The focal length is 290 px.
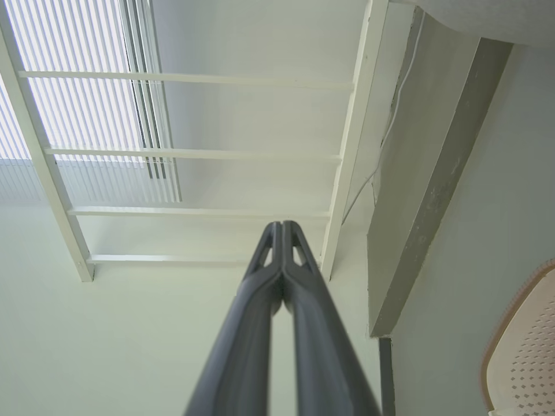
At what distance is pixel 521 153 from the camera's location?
0.531 metres

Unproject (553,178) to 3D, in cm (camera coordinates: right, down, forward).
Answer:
(47.0, -5.1, 46.9)

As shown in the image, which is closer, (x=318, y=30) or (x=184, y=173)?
(x=318, y=30)

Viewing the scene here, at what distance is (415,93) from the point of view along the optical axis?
770 millimetres

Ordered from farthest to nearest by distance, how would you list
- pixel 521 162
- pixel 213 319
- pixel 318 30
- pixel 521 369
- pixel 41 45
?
pixel 213 319, pixel 318 30, pixel 41 45, pixel 521 162, pixel 521 369

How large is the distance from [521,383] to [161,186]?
1.042 metres

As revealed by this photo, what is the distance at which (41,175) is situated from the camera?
0.756 meters

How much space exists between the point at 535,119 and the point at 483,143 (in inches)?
4.88

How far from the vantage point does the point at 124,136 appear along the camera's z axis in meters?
0.811

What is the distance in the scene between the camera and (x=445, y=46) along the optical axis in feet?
2.114

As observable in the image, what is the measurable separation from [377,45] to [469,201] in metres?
0.424

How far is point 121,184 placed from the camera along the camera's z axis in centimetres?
99.2

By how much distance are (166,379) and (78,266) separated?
482 mm

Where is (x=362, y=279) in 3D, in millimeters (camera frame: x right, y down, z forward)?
(322, 270, 1072)

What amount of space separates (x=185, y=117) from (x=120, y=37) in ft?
1.029

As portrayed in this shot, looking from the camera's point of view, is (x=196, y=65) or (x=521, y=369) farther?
(x=196, y=65)

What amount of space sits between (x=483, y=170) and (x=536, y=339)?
14.43 inches

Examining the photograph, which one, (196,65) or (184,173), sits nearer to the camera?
(196,65)

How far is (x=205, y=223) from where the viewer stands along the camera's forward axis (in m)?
1.052

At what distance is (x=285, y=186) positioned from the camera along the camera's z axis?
1.099 m

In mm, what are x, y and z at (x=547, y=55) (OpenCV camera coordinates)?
(472, -267, 473)

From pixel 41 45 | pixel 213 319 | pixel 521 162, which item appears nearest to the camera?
pixel 521 162

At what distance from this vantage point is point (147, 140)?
0.830 metres
